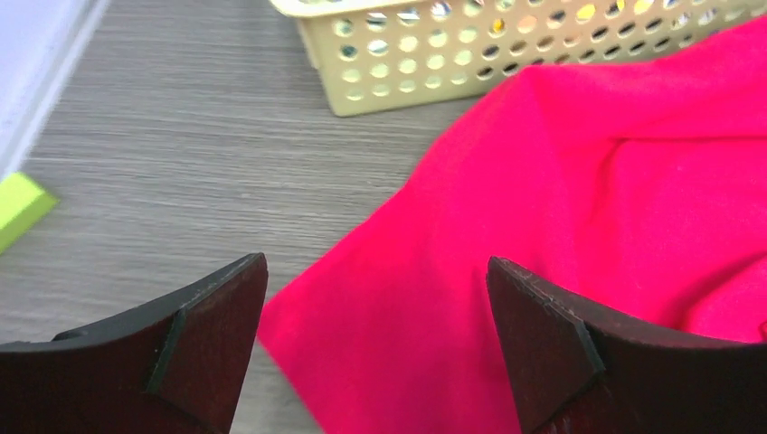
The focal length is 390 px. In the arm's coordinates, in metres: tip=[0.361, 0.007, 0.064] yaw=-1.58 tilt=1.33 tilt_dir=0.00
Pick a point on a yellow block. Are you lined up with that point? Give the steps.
Yellow block: at (27, 202)
Where the gripper would land if lowered vertically: (381, 296)
Error right in the picture: about -0.193 m
Error up in the picture: about 0.052 m
Picture right, in the arm's axes = (cos(yaw), sin(yaw)) = (cos(-1.58), sin(-1.58)) = (-0.009, -1.000)
Picture up, in the arm's axes = (-sin(yaw), cos(yaw)) = (1.000, -0.009)
Move = error right * picture right + error up * picture up = -0.193 * (-0.009, -1.000) + 0.052 * (1.000, -0.009) = (0.054, 0.193) m
Goal = tip + move = (0.361, 0.007) + (0.054, 0.193) = (0.415, 0.200) m
Length of the move = sqrt(0.054^2 + 0.193^2) = 0.200 m
Lined up (within 0.02 m)? 0.200 >= 0.02, so no
